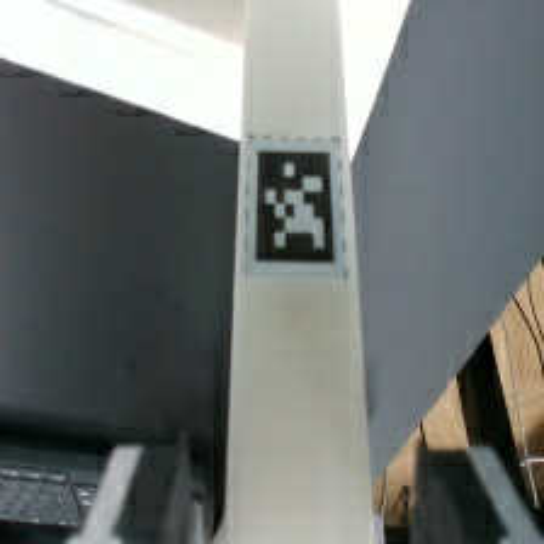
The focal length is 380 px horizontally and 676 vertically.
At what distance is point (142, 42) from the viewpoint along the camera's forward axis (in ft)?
0.505

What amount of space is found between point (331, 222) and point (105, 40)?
4.27 inches

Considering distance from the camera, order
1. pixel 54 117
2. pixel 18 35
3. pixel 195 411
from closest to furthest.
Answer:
pixel 18 35 → pixel 54 117 → pixel 195 411

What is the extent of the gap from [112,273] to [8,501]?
27.3 centimetres

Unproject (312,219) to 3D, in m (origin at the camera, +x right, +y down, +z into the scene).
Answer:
(0.009, -0.007, 0.097)

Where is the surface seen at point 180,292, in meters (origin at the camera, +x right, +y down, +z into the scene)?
(-0.069, 0.010, 0.279)

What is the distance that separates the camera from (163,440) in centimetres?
39.8

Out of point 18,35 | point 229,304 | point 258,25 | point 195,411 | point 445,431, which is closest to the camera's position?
point 258,25

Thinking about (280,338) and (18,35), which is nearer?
(280,338)

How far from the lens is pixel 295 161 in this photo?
0.102 m

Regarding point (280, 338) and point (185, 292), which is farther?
point (185, 292)

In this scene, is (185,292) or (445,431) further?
(445,431)

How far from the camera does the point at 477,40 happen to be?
0.624 ft

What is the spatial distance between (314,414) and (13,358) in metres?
0.323

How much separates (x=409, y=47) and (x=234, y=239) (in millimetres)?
123

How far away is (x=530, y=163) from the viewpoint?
23.0cm

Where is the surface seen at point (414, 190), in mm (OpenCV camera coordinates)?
(85, -27, 238)

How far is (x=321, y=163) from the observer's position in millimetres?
102

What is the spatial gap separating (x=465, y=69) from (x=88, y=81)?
0.180m

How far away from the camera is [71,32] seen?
151 mm

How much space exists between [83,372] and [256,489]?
29.9cm

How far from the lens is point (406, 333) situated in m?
0.315

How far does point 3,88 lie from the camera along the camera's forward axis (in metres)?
0.195
